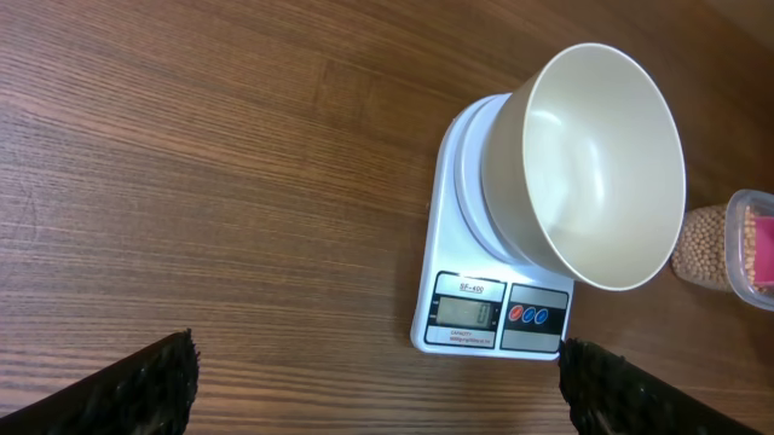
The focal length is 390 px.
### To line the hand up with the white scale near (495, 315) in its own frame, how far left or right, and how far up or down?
right 8.6 cm / down 13.5 cm

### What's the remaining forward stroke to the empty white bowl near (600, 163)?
24.9 cm

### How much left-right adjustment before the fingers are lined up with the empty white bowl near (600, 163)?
right 18.1 cm

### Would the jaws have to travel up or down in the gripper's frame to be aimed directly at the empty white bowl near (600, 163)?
down

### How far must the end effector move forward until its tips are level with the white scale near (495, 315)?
17.7 cm

